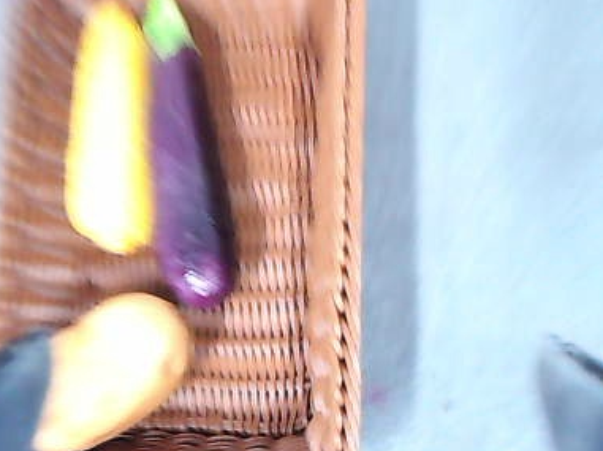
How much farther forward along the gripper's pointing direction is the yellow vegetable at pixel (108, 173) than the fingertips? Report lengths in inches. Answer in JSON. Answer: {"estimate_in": 9.2}
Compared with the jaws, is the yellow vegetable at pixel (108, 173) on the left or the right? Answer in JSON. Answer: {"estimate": "left"}
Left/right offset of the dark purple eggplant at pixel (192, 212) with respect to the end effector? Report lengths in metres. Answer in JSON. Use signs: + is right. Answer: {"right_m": -0.058}
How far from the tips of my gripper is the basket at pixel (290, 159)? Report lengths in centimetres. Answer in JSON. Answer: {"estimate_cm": 26.6}
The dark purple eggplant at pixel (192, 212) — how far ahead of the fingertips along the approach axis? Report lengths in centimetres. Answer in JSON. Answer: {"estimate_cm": 21.8}
